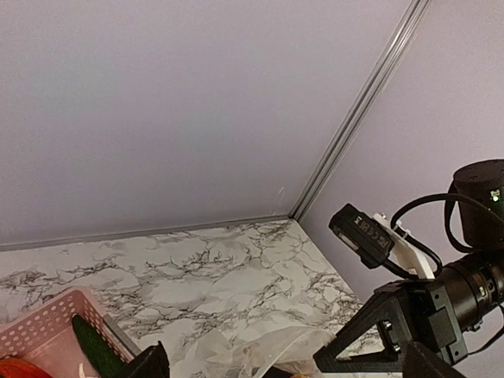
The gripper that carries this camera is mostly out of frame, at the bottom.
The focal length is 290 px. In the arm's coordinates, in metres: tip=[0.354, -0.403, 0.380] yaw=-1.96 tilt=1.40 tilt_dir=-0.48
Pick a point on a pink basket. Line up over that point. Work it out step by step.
Pink basket: pixel (40, 338)
Spot straight below the gripper: below the picture
Gap right in the picture ≈ -0.229 m
Gap up in the picture ≈ 0.093 m
Picture right, in the arm's axes = (cos(yaw), sin(yaw)) = (cos(-1.96), sin(-1.96)) = (-0.379, -0.925)
Picture up, in the arm's axes = (-sin(yaw), cos(yaw)) = (0.925, -0.379)
Move = gap right × picture right + gap up × picture up = -0.229 × (-0.379, -0.925) + 0.093 × (0.925, -0.379) = (0.173, 0.177) m
New position = tip + move = (0.354, -0.403) + (0.173, 0.177) = (0.527, -0.226) m
Distance to move = √(0.173² + 0.177²) = 0.248 m
Lined up to begin with (within 0.02 m)? 0.248 ≥ 0.02, so no
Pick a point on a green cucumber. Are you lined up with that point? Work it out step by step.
Green cucumber: pixel (104, 360)
Spot straight below the gripper: below the picture
Gap right in the picture ≈ -0.119 m
Gap up in the picture ≈ 0.095 m
Picture right, in the arm's axes = (cos(yaw), sin(yaw)) = (cos(-1.96), sin(-1.96)) = (-0.379, -0.925)
Picture up, in the arm's axes = (-sin(yaw), cos(yaw)) = (0.925, -0.379)
Move = gap right × picture right + gap up × picture up = -0.119 × (-0.379, -0.925) + 0.095 × (0.925, -0.379) = (0.133, 0.074) m
New position = tip + move = (0.354, -0.403) + (0.133, 0.074) = (0.487, -0.329) m
Distance to move = √(0.133² + 0.074²) = 0.152 m
Lined up (within 0.02 m)? 0.152 ≥ 0.02, so no
